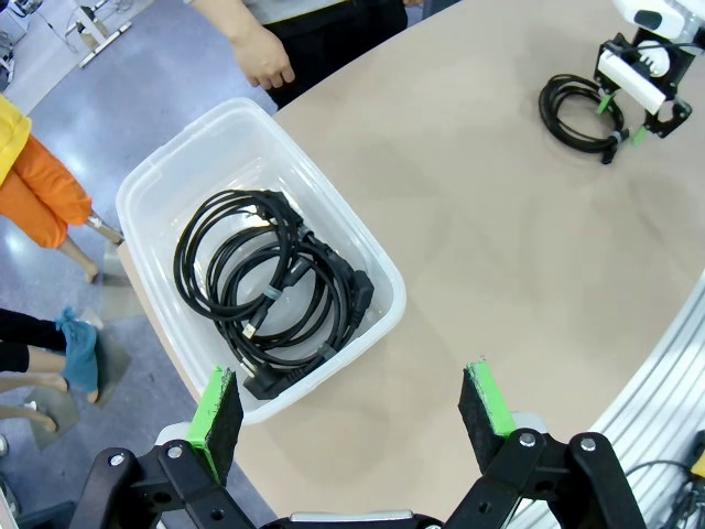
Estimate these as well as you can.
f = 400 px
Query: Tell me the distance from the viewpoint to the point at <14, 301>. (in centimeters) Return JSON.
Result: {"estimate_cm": 165.6}
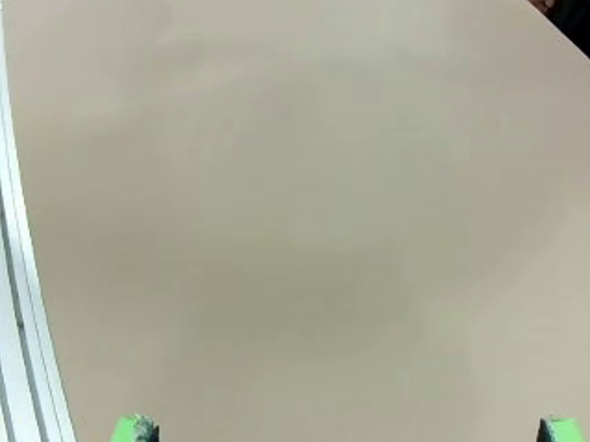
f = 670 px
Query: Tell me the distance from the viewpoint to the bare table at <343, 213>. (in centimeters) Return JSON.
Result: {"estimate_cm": 51.9}
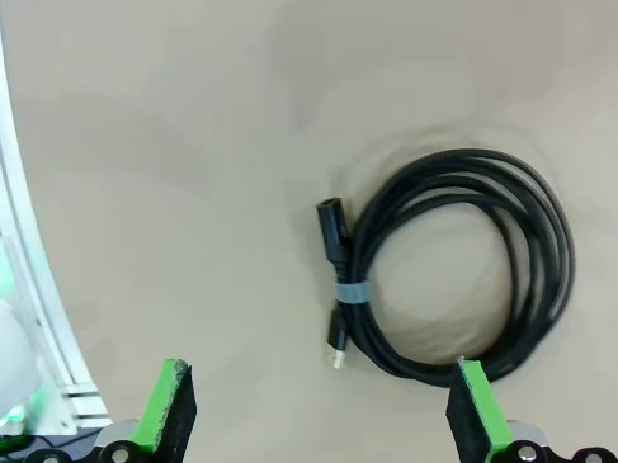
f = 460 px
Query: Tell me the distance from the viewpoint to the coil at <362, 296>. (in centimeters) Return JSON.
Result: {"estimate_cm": 24.0}
